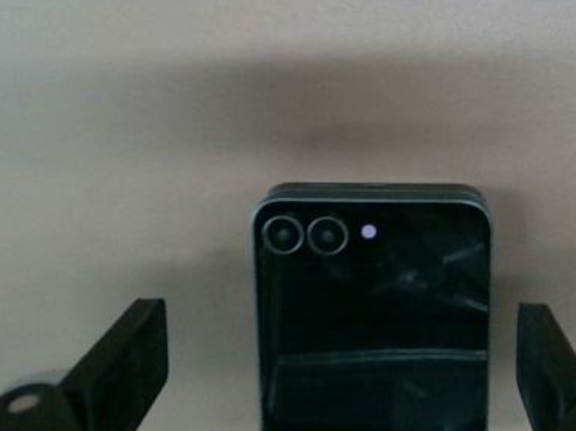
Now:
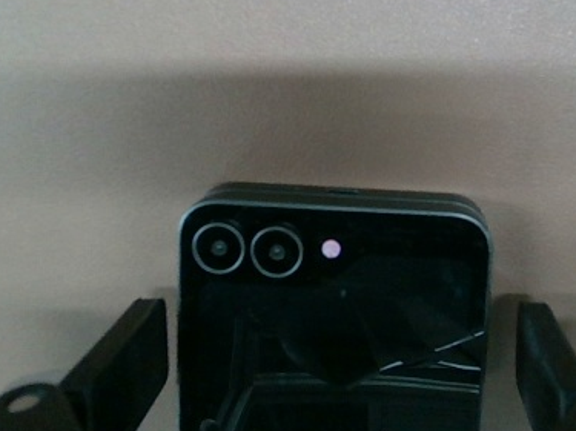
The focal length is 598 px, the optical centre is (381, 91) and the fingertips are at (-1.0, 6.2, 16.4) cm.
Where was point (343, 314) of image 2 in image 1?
[379, 283]
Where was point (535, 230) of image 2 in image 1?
[534, 200]
